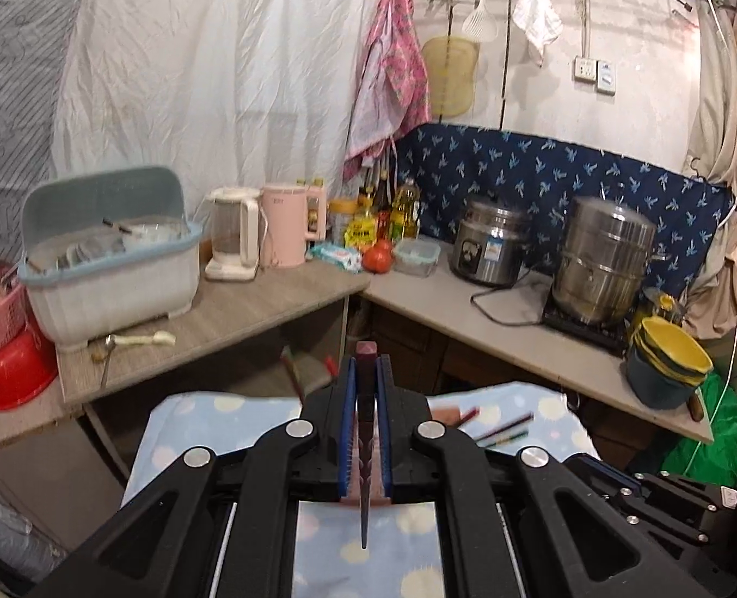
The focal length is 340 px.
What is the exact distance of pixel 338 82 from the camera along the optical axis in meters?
1.047

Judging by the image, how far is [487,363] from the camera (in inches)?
33.28

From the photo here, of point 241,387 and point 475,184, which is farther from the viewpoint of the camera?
point 475,184

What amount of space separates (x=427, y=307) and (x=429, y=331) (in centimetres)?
13.2

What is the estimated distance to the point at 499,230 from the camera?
0.964 meters

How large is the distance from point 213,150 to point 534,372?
101.6 cm

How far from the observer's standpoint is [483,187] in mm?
1228

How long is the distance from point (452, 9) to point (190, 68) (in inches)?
47.15

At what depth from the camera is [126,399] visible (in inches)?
20.90

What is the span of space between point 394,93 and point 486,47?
47.6cm

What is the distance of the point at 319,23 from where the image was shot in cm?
86.9

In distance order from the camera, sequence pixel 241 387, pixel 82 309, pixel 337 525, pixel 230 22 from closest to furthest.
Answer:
pixel 337 525 → pixel 82 309 → pixel 230 22 → pixel 241 387

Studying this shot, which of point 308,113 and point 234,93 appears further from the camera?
point 308,113

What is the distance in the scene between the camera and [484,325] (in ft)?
2.747

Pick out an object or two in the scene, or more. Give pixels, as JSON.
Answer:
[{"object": "dark chopstick", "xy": [363, 468]}]

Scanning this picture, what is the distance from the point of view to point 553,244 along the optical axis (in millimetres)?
1142

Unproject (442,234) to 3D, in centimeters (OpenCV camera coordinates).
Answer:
(33.3, -28.8, 146.5)

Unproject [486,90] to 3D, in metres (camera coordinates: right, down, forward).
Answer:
(0.505, -0.870, 1.149)
